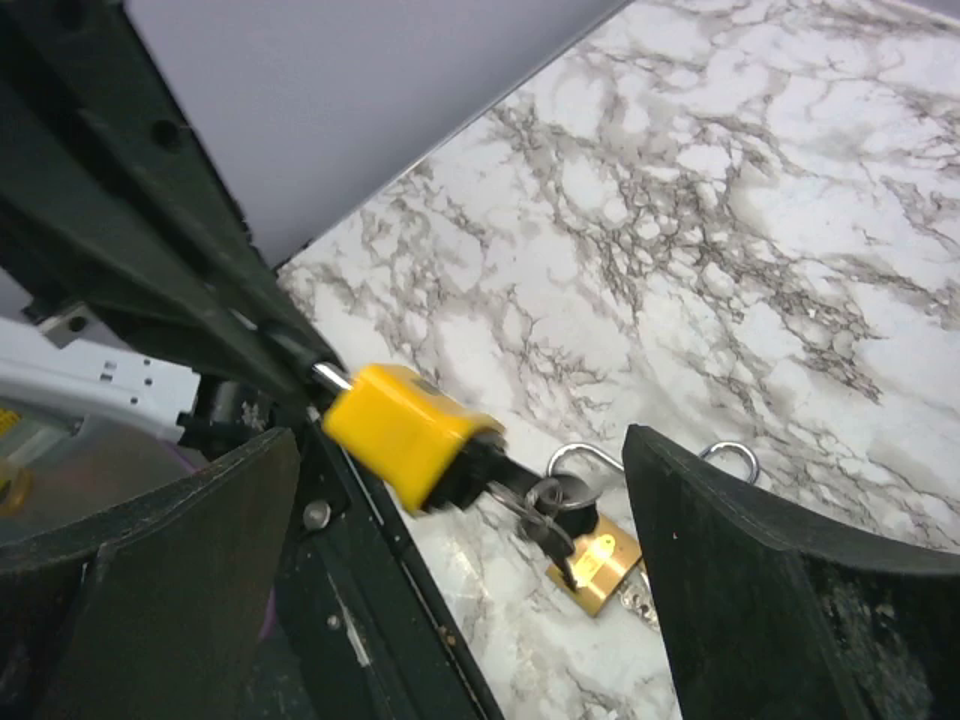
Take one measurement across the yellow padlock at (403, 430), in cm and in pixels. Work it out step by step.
Actual span ≈ 2.6 cm
Opposite edges: (367, 468), (439, 394)
Span in pixels = √((439 − 367)² + (468 − 394)²) = 103 px
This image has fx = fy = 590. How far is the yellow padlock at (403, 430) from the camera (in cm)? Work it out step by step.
Distance from the camera = focal length × actual span ÷ span in pixels = 590 × 2.6 ÷ 103 = 14.9 cm
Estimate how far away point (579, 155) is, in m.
0.663
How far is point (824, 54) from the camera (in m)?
0.606
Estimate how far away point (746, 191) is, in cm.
56.9
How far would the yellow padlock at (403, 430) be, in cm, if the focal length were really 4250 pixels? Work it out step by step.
Distance from the camera = focal length × actual span ÷ span in pixels = 4250 × 2.6 ÷ 103 = 107.3 cm
